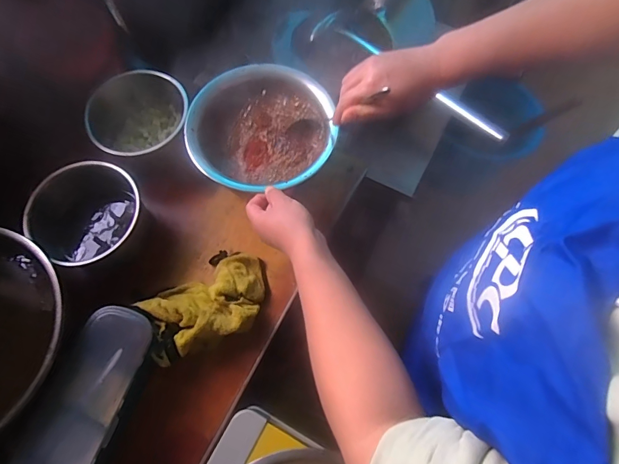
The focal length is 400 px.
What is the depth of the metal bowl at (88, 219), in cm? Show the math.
Opposite edges: (23, 214), (139, 213)
Real size ≈ 17.3 cm
Size in pixels = sqrt((139 - 23)^2 + (214 - 213)^2) = 116 px
Depth = focal length * real size / size in pixels = 400 * 17.3 / 116 = 59.7 cm
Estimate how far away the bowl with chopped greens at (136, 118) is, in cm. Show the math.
Opposite edges: (84, 111), (187, 111)
Real size ≈ 16.8 cm
Size in pixels = 187 - 84 = 103 px
Depth = focal length * real size / size in pixels = 400 * 16.8 / 103 = 65.2 cm
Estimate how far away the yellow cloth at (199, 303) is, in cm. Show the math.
Opposite edges: (155, 328), (265, 276)
Real size ≈ 17.2 cm
Size in pixels = sqrt((265 - 155)^2 + (328 - 276)^2) = 122 px
Depth = focal length * real size / size in pixels = 400 * 17.2 / 122 = 56.4 cm
